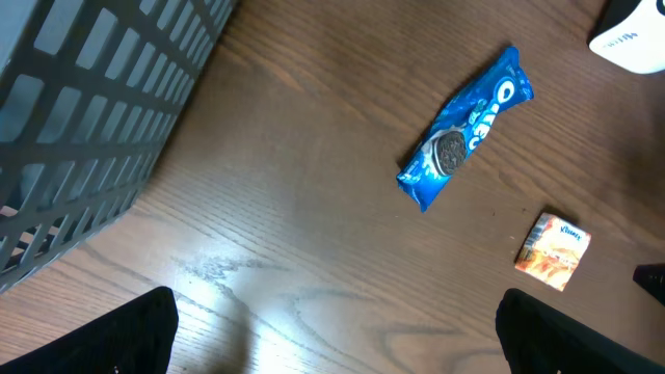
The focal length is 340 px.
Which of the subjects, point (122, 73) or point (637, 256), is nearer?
point (122, 73)

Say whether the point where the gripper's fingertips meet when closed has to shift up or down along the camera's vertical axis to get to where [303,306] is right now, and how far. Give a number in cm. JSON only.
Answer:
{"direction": "down", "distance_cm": 10.0}

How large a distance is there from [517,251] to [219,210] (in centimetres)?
35.0

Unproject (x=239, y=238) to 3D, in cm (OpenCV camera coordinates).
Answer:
(-10.2, 5.4, 36.3)

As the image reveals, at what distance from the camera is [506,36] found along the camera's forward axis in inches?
14.87

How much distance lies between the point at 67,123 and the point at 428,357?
0.414m

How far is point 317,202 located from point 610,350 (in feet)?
1.038

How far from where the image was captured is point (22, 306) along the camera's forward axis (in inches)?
13.50

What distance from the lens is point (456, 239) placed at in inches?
15.46

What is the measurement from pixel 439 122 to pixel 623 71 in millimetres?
243

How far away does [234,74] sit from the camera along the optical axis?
34.7cm

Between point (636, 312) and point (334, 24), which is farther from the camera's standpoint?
point (636, 312)

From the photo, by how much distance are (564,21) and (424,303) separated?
36.5 centimetres

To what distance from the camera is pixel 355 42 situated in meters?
0.358

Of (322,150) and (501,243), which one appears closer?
(322,150)

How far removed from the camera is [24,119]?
0.129m

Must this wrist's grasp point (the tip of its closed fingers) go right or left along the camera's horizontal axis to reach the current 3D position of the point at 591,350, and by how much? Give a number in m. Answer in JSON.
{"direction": "right", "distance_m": 0.049}

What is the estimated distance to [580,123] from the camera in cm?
39.8

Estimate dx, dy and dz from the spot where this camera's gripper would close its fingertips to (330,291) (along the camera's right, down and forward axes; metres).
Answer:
(-0.003, 0.083, 0.285)

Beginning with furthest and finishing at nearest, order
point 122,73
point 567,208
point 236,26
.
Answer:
point 567,208 → point 236,26 → point 122,73

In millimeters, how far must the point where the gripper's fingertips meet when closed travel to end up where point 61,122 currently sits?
149

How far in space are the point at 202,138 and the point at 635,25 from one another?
453mm

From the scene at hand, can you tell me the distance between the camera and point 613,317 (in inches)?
16.80

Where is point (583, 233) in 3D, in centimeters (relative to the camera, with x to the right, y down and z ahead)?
(28.1, 5.1, 37.7)

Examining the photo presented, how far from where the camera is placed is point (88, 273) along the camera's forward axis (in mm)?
348

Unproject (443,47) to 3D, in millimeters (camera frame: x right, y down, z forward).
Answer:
(120, -155, 370)

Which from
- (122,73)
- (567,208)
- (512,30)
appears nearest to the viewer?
(122,73)
